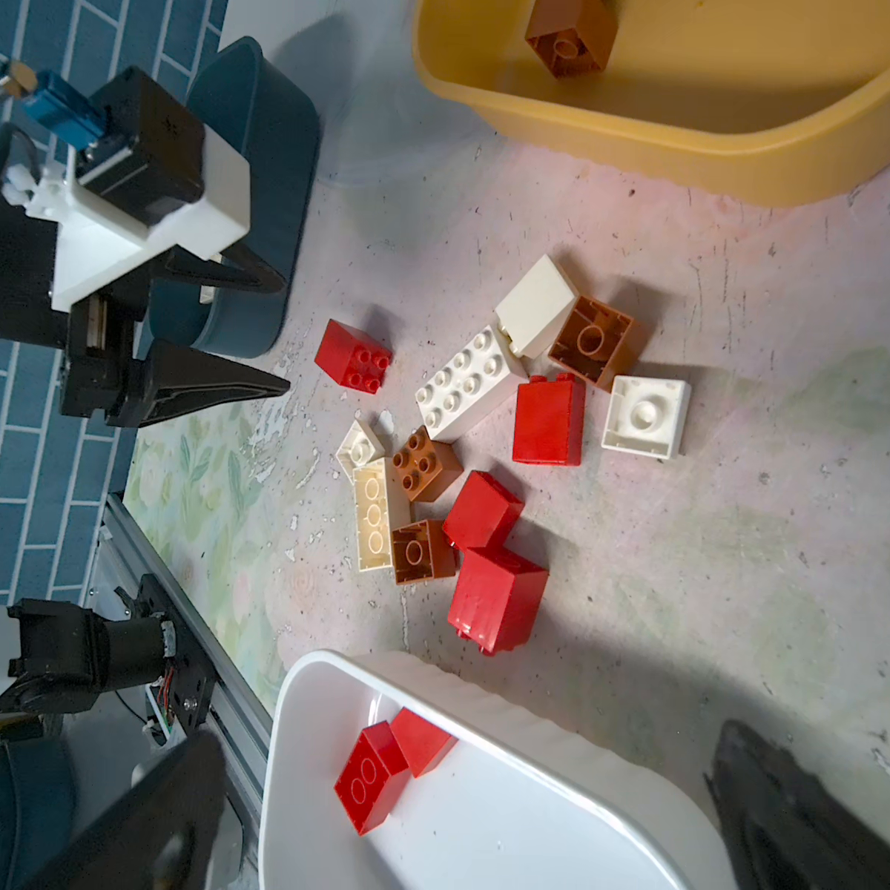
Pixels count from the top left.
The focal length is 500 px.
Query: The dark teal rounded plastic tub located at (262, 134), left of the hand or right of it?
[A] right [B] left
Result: [B] left
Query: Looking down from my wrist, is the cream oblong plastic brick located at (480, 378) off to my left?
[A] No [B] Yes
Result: [A] No
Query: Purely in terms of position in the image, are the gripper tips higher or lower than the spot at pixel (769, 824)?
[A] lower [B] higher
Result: [B] higher
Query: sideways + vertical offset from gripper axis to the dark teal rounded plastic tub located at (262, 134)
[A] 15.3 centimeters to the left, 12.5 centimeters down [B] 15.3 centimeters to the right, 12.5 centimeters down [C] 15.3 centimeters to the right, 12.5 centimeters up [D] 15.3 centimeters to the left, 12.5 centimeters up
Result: [D] 15.3 centimeters to the left, 12.5 centimeters up
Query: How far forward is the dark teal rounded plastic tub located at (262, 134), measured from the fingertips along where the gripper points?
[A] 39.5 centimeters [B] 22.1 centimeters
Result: [A] 39.5 centimeters
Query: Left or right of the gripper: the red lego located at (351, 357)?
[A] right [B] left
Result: [B] left
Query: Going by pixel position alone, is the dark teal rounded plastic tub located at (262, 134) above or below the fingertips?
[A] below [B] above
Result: [B] above
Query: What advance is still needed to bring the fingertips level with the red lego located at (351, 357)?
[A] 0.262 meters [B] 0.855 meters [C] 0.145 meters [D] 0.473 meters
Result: [A] 0.262 meters
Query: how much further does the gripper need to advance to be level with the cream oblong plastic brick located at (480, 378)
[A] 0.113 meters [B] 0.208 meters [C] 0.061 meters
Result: [B] 0.208 meters
